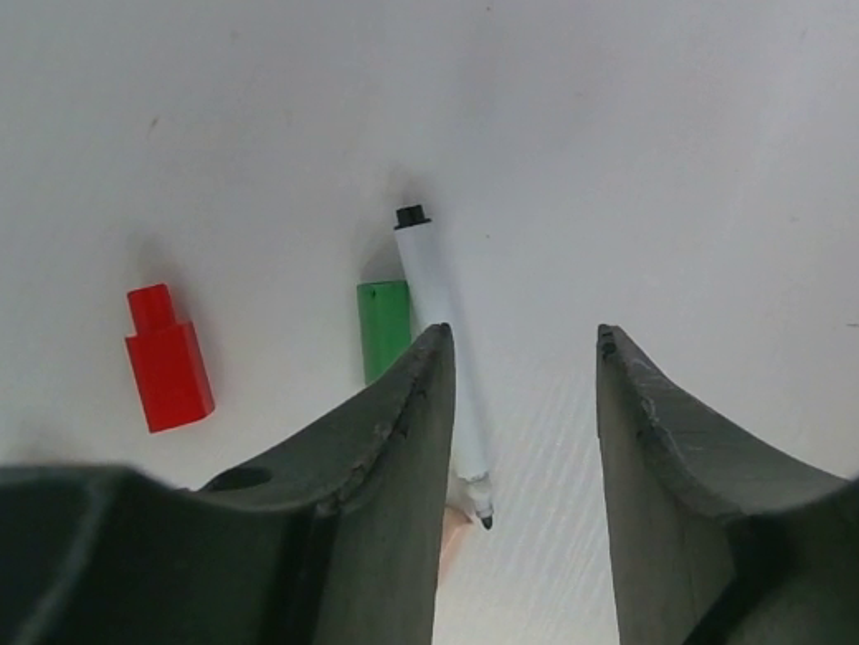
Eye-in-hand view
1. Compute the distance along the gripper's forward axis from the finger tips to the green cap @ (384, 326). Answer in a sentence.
The green cap @ (384, 326) lies ahead of the gripper tips, along the gripper axis, by 18 millimetres.
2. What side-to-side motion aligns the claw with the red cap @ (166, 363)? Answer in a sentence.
The lateral move that lines the hand up with the red cap @ (166, 363) is 84 millimetres left.
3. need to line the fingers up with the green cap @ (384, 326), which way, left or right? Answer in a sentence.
To reach the green cap @ (384, 326), the hand has to go left.
